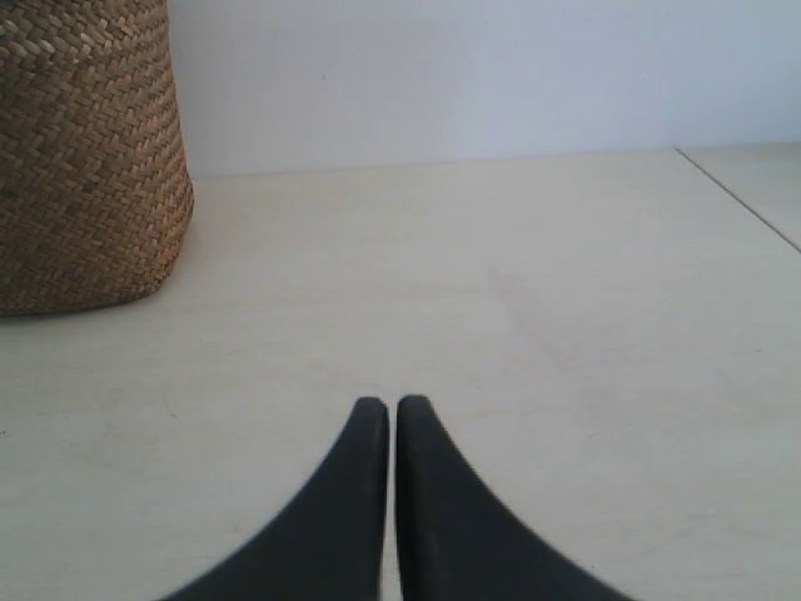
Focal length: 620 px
Robot, is the basket at pixel (86, 152) under 30 inches from your finger tips? (Y/N)

Y

